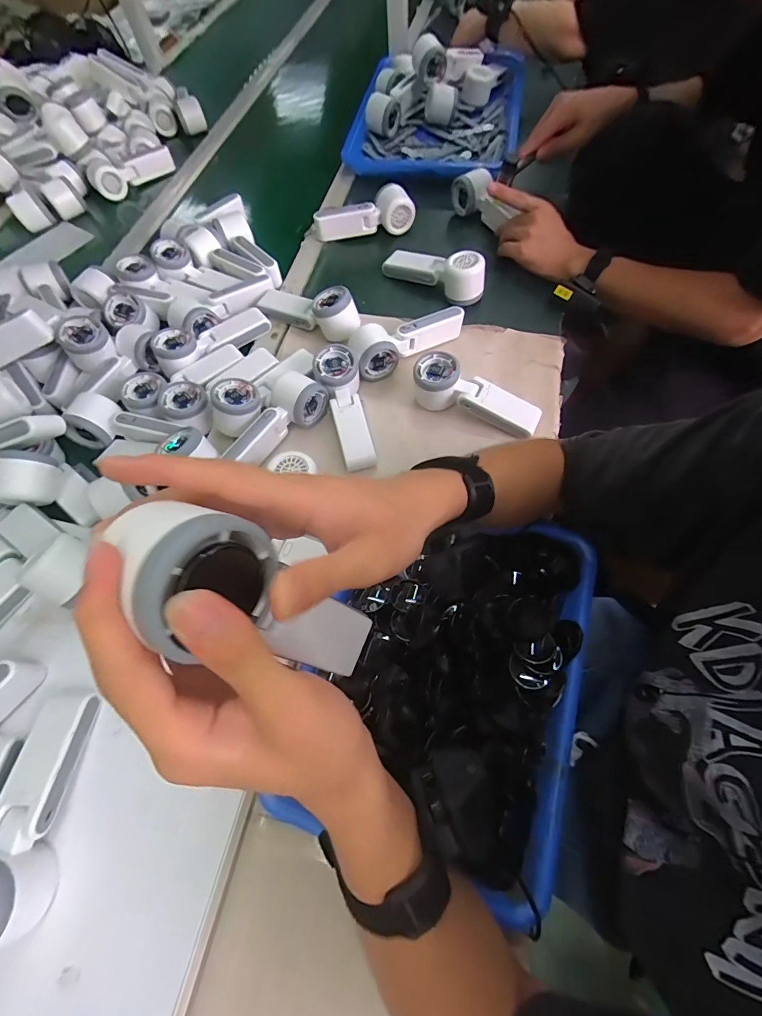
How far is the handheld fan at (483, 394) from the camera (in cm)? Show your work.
Opposite edges: (413, 374), (541, 414)
Physical size: about 17.2 cm
Size in pixels = sqrt((541 - 413)^2 + (414 - 374)^2) = 134 px
Focal length: about 400 px
Depth = focal length * physical size / size in pixels = 400 * 17.2 / 134 = 51.3 cm
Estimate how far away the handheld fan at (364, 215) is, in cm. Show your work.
Opposite edges: (317, 239), (413, 202)
Physical size: about 17.6 cm
Size in pixels = sqrt((413 - 317)^2 + (239 - 202)^2) = 103 px
Depth = focal length * physical size / size in pixels = 400 * 17.6 / 103 = 68.3 cm
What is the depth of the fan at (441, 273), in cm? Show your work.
Opposite edges: (382, 272), (485, 272)
Physical size: about 16.0 cm
Size in pixels = 485 - 382 = 103 px
Depth = focal length * physical size / size in pixels = 400 * 16.0 / 103 = 62.1 cm
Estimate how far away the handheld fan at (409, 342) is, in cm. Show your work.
Opposite edges: (347, 347), (462, 323)
Physical size: about 16.5 cm
Size in pixels = sqrt((462 - 347)^2 + (347 - 323)^2) = 117 px
Depth = focal length * physical size / size in pixels = 400 * 16.5 / 117 = 56.4 cm
